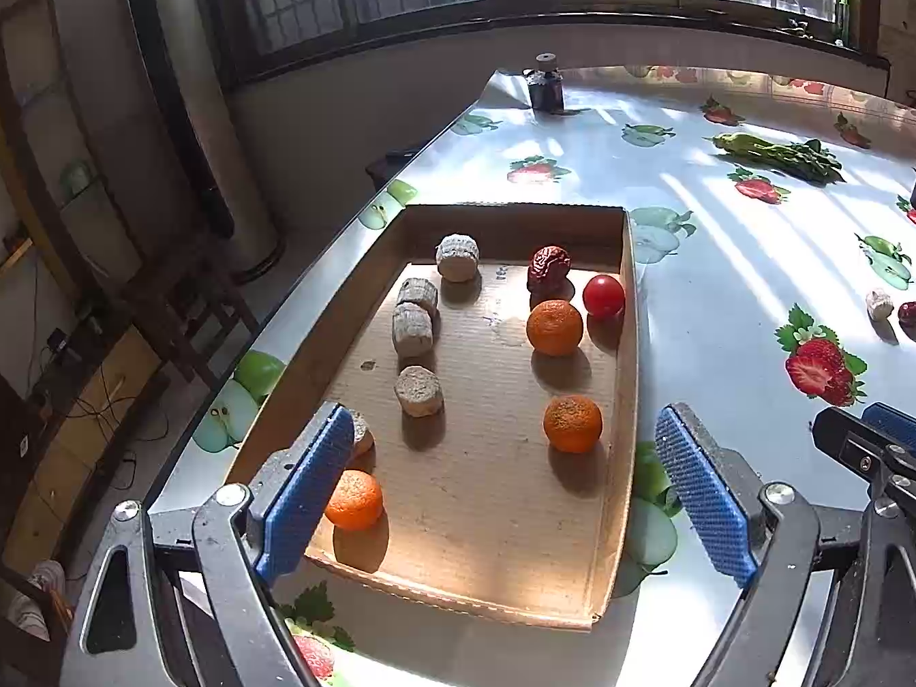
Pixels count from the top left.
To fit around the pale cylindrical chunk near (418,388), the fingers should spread 26 mm.
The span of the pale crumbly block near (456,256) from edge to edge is 34 mm.
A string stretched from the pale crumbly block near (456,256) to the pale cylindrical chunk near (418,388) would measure 120 mm.
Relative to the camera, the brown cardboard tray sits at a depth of 190 mm.
